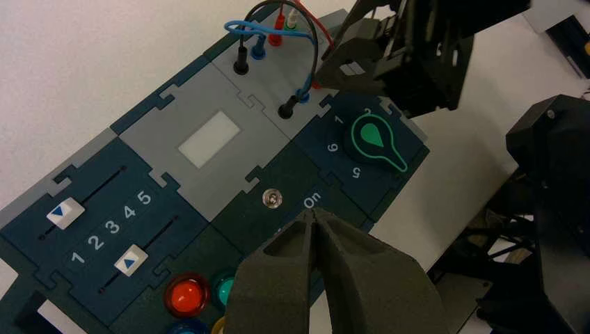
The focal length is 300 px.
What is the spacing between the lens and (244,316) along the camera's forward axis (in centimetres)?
6.9

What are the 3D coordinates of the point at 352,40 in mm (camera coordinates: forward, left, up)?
(191, -37, 83)

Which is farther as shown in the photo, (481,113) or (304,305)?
(481,113)

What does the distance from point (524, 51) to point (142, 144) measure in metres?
0.470

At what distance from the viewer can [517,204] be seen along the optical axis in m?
0.329

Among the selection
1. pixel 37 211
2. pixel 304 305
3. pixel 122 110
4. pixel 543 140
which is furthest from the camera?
pixel 543 140

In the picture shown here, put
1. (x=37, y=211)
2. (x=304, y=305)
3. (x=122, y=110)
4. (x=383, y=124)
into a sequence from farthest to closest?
(x=383, y=124) > (x=122, y=110) > (x=37, y=211) > (x=304, y=305)

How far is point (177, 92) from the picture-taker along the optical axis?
0.254 m

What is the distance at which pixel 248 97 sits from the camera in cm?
26.9

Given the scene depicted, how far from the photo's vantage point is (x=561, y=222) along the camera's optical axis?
32.7 cm

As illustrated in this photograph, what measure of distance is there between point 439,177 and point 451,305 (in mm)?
322

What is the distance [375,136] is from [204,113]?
0.152 meters

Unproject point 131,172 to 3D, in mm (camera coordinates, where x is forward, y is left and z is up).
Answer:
(234, 127, -3)

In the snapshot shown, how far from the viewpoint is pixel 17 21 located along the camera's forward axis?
0.771ft

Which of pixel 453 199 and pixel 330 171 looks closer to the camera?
pixel 330 171

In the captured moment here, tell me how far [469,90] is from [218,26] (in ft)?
0.937

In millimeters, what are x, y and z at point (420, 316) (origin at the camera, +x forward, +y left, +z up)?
(69, -29, -34)

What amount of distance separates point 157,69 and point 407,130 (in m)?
0.240

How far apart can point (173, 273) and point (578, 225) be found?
40.4cm

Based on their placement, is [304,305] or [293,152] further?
[293,152]

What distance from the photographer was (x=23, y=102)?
0.226m

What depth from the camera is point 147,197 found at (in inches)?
9.20

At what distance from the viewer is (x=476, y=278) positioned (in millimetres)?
523
